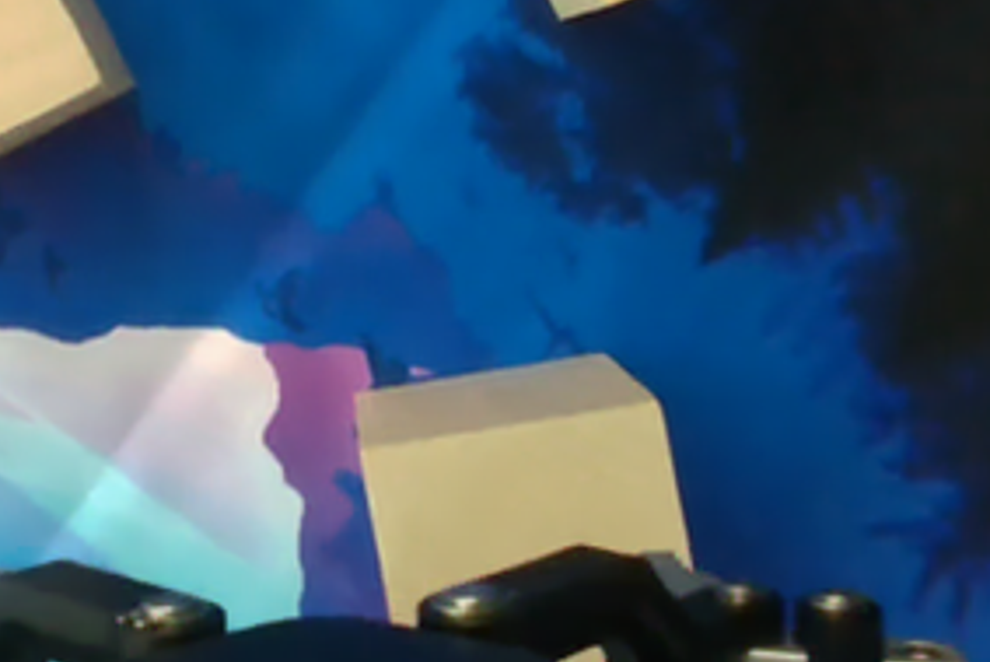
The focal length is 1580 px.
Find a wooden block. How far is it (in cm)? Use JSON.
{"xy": [515, 457], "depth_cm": 29.9}
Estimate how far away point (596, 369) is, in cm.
34.1
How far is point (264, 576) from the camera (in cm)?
35.9
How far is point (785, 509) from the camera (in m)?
0.361
